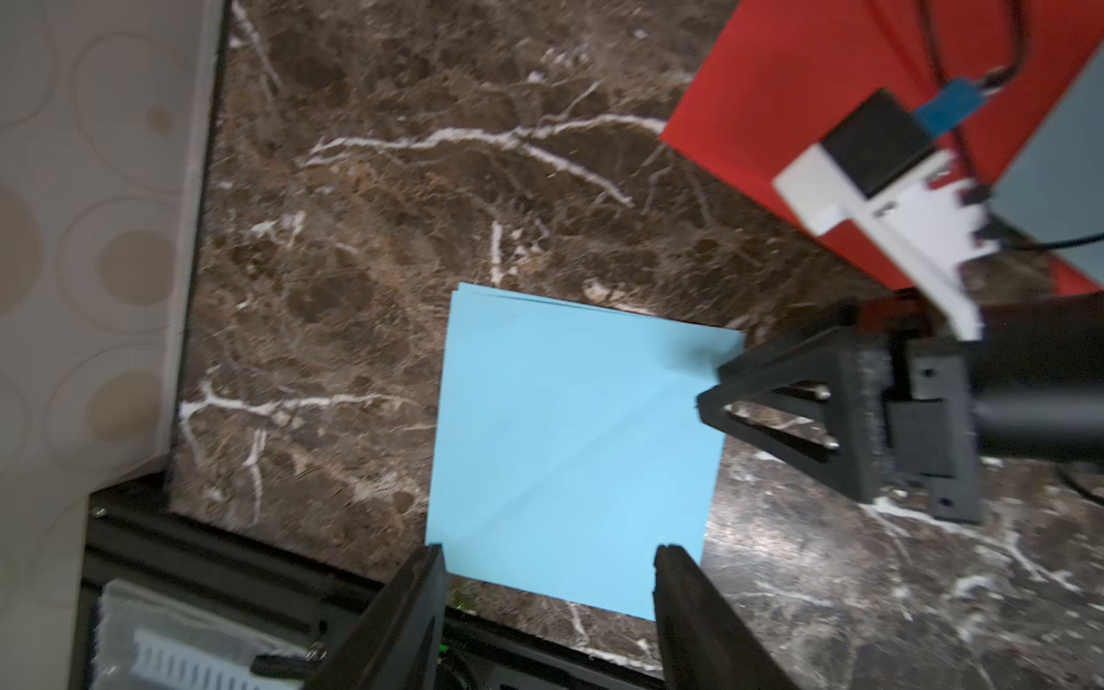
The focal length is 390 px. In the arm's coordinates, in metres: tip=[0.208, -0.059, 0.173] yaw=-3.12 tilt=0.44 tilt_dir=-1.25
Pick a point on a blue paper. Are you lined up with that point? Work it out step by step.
Blue paper: at (577, 456)
Going straight down, the gripper lands at: (581, 411)
Error right in the image ≈ -0.004 m
Error up in the image ≈ -0.029 m
Image right, in the arm's axes = (cos(yaw), sin(yaw)) = (cos(-3.12), sin(-3.12)) = (-1.000, -0.022)
Image up, in the arm's axes = (-sin(yaw), cos(yaw)) = (0.022, -1.000)
Move = error right · image right + error up · image up = -0.004 · (-1.000, -0.022) + (-0.029) · (0.022, -1.000) = (0.003, 0.029) m
New position = tip + move = (0.208, -0.059) + (0.003, 0.029) = (0.211, -0.030) m
Distance to move = √(0.003² + 0.029²) = 0.029 m
Lined up (within 0.02 m)? 0.029 ≥ 0.02, so no
